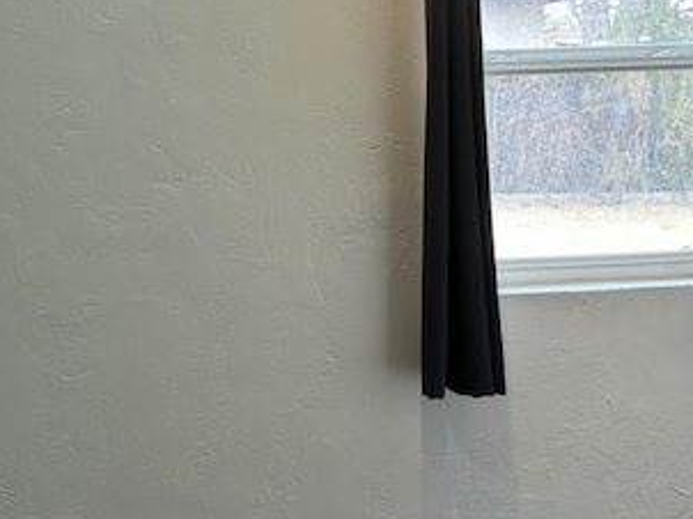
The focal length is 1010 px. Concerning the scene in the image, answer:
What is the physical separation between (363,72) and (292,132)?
8.9 inches

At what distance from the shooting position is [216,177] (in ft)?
7.83

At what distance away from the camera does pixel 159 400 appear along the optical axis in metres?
2.45

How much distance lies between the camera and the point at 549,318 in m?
2.63

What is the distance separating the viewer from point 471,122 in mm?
2342

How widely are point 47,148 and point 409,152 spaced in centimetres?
87

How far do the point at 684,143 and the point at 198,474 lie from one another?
4.97 feet

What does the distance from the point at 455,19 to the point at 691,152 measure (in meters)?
0.82

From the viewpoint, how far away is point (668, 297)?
8.84 feet

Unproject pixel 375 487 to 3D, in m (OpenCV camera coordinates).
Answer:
(0.07, 0.57, 2.60)

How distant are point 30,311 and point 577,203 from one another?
1404 millimetres

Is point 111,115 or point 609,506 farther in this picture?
point 609,506

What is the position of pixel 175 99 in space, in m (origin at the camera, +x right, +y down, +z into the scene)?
(-0.40, -0.38, 2.34)

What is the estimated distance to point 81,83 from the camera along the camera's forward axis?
228 cm

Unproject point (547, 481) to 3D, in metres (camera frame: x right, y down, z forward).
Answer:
(0.51, 0.56, 2.70)

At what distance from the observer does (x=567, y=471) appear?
2.71 m

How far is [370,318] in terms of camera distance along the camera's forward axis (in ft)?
8.30

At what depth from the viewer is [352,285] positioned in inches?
98.7

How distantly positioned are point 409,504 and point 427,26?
1196mm

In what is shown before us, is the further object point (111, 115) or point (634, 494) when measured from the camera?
point (634, 494)
